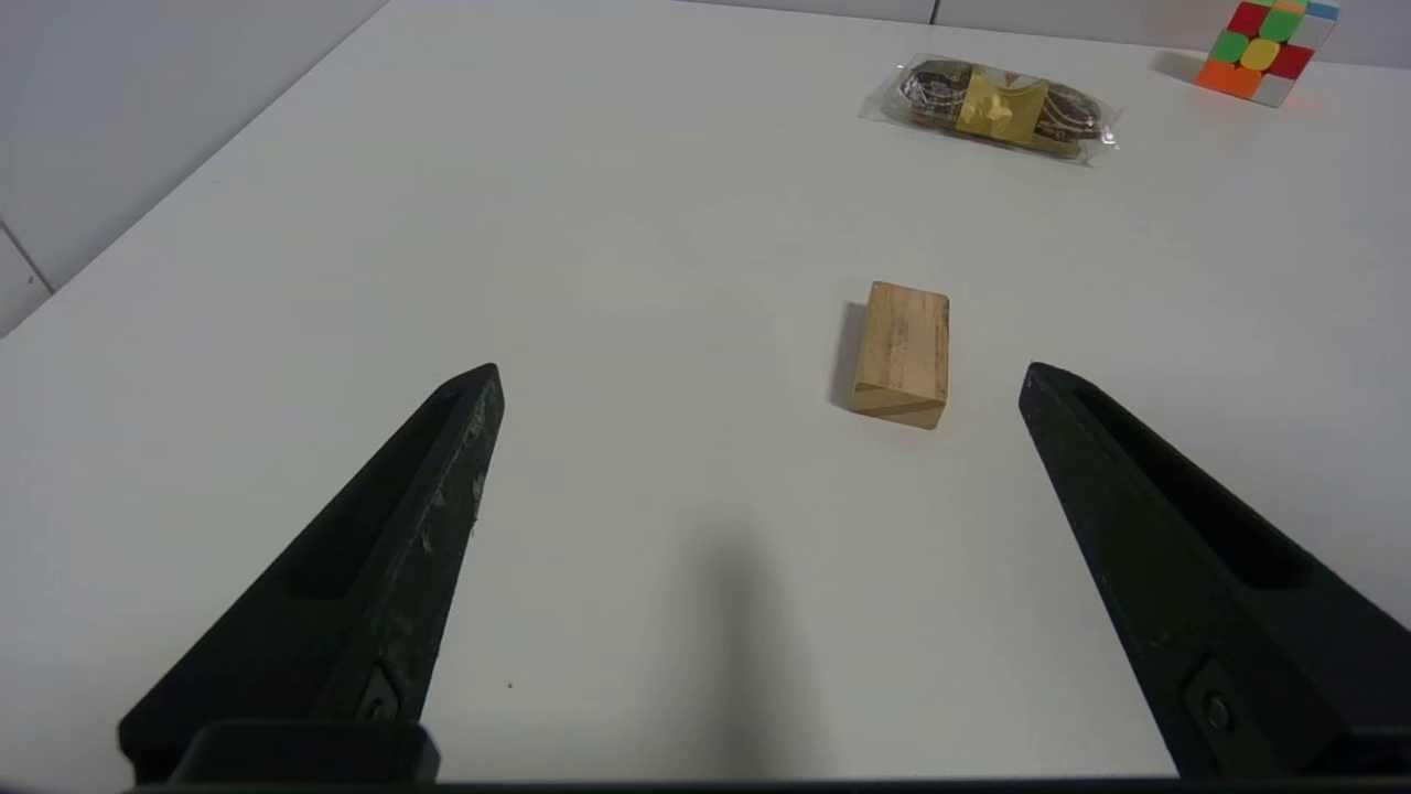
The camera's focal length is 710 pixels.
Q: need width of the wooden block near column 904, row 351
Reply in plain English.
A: The real-world width of the wooden block near column 904, row 351 is close to 0.035m.
